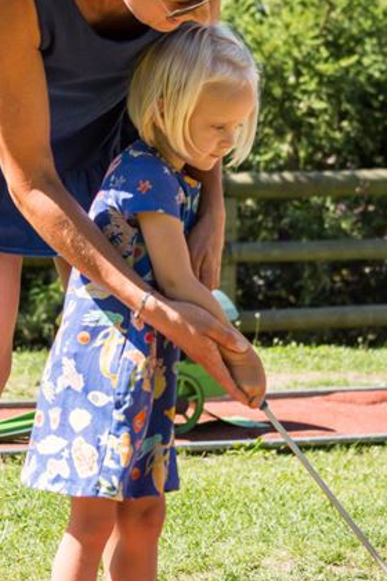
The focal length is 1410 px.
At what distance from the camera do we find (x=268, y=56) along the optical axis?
8.42m

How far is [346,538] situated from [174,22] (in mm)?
1892

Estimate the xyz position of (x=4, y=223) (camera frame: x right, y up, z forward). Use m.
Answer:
(-0.39, 0.14, 2.93)

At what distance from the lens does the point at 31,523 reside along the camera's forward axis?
13.3 feet

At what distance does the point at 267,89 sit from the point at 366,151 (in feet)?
2.64

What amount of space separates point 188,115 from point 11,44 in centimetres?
40

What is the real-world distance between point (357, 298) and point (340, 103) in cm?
122

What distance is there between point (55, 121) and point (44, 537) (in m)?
1.39

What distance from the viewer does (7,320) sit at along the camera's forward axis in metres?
2.97

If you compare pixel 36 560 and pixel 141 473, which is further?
pixel 36 560

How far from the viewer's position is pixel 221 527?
162 inches

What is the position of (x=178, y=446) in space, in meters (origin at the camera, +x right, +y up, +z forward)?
(-0.05, -0.56, 5.18)

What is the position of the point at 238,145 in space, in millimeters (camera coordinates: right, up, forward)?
(97, 311, 3028)

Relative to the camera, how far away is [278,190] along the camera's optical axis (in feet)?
26.8

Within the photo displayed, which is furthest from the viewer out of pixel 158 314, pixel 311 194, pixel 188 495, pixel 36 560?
pixel 311 194

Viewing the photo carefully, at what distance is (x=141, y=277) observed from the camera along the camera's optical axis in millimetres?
2892

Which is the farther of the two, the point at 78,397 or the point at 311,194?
the point at 311,194

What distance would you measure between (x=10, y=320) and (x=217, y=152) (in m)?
0.56

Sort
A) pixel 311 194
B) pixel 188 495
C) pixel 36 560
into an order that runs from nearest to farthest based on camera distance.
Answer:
pixel 36 560, pixel 188 495, pixel 311 194

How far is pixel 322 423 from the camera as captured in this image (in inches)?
229

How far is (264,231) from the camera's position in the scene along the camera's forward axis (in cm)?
866

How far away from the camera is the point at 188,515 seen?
424 centimetres

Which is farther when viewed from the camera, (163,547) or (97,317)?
(163,547)
